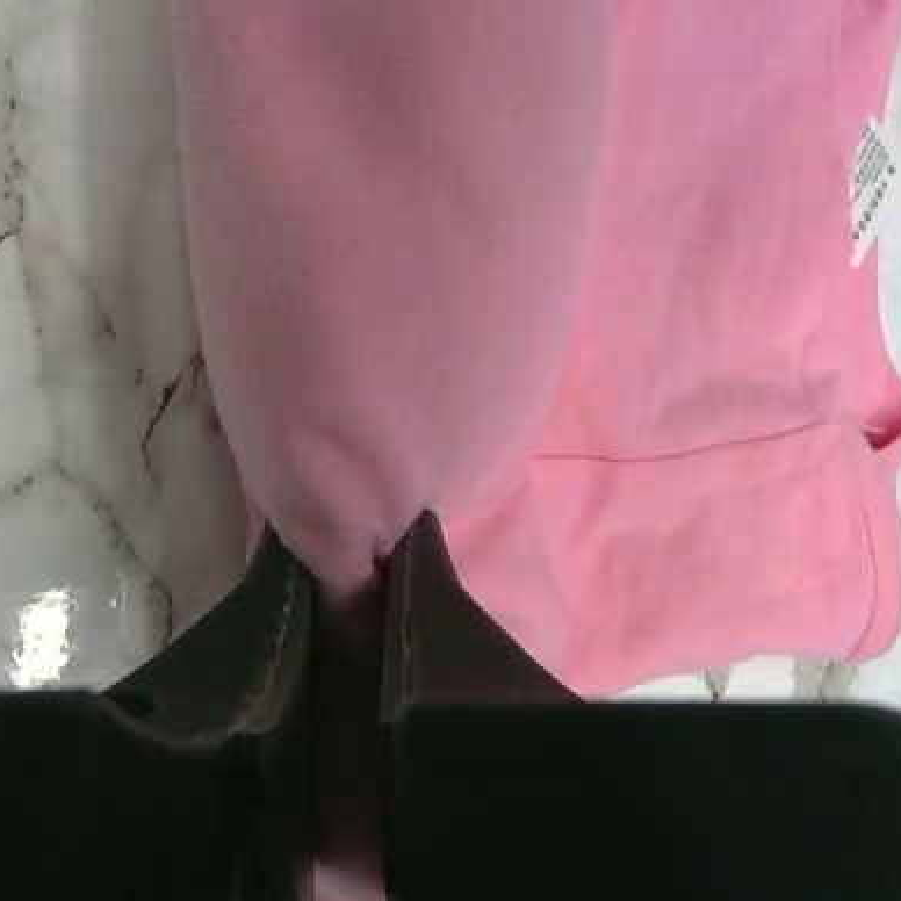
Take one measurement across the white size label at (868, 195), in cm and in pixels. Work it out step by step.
True size ≈ 3.3 cm
Edge pixels: (852, 260), (884, 134)
Size in pixels = √((884 - 852)² + (260 - 134)²) = 130 px
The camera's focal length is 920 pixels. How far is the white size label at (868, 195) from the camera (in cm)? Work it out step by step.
Depth = focal length × true size / size in pixels = 920 × 3.3 / 130 = 23.4 cm
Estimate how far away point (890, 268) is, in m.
0.242
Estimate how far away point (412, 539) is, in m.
0.126
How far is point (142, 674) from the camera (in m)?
0.083
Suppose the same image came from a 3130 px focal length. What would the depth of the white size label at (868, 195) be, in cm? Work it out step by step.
Depth = focal length × true size / size in pixels = 3130 × 3.3 / 130 = 79.5 cm
